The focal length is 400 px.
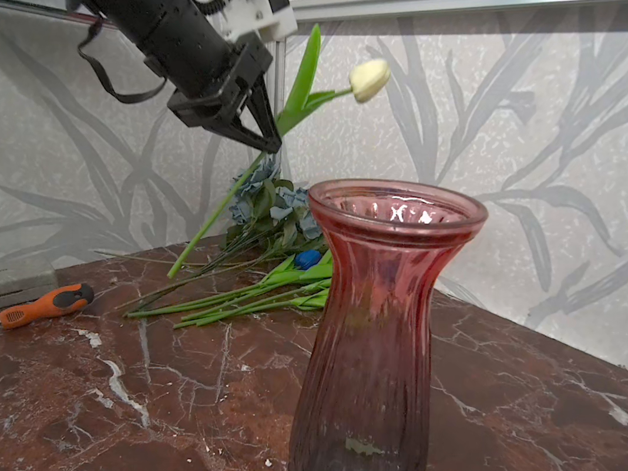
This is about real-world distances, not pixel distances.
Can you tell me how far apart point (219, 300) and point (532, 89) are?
0.503m

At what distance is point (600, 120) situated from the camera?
51.6cm

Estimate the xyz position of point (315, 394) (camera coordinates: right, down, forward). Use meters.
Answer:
(0.000, 0.099, 0.250)

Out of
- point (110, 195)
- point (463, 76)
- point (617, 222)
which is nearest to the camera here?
point (617, 222)

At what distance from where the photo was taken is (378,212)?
0.854ft

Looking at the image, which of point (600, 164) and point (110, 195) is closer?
point (600, 164)

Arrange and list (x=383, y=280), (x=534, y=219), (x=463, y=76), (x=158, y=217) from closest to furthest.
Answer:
(x=383, y=280) → (x=534, y=219) → (x=463, y=76) → (x=158, y=217)

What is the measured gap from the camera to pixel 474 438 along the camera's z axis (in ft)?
1.167

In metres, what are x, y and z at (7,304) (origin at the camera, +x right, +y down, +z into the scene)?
(-0.394, 0.084, 0.488)

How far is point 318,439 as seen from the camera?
0.811 feet

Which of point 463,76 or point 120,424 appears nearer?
point 120,424

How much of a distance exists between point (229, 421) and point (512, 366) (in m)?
0.335

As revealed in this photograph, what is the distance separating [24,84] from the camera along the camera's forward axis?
1.975ft

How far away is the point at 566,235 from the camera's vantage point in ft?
1.813

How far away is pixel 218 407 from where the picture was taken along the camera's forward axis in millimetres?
363

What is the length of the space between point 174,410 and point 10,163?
0.491 m

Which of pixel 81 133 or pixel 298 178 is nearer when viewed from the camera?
pixel 81 133

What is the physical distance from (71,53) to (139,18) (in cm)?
42.2

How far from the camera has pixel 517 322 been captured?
606mm

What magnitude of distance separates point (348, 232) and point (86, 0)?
26.5 centimetres

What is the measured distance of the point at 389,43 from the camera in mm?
705

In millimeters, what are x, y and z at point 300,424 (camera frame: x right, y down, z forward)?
(-10, 125, 264)

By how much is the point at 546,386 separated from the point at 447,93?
420 mm
